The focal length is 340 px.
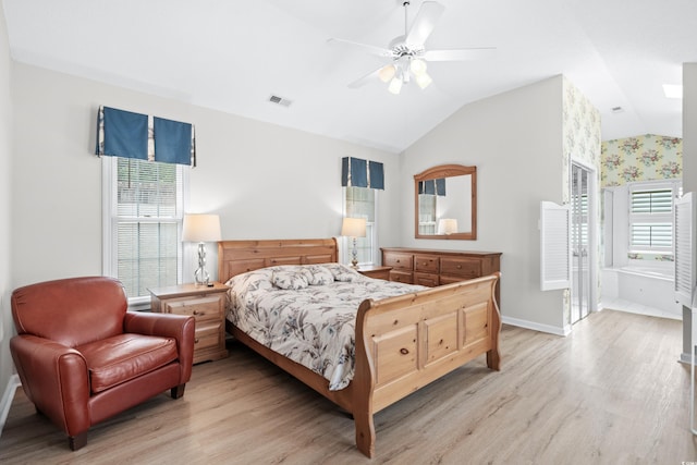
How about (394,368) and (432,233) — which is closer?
(394,368)

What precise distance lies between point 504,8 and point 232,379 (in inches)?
164

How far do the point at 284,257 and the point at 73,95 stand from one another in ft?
8.70

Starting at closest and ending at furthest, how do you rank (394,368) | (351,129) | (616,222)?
(394,368)
(351,129)
(616,222)

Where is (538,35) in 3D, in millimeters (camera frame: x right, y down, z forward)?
(1917, -1988, 3471)

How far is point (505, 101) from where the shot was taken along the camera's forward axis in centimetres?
475

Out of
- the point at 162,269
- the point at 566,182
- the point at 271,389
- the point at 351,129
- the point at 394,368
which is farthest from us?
the point at 351,129

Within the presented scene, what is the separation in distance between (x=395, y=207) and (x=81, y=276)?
14.9 feet

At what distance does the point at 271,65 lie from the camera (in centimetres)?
366

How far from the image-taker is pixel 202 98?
12.4 ft

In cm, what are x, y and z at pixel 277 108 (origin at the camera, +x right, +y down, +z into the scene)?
(-88, -154, 427)

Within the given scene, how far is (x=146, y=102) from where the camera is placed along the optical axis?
350 centimetres

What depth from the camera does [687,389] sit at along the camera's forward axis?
2834 millimetres

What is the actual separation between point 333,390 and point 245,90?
327 cm

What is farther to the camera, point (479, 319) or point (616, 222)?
point (616, 222)

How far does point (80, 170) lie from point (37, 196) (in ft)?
1.27

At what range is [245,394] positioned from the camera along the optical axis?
2.79 metres

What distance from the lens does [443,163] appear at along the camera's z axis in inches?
219

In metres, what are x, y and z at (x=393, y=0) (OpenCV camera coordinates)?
(0.40, -2.04, 3.03)

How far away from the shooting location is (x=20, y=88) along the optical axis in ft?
9.52

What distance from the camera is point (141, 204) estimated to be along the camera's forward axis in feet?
11.5

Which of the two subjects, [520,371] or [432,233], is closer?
[520,371]

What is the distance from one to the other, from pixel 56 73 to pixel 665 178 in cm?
844
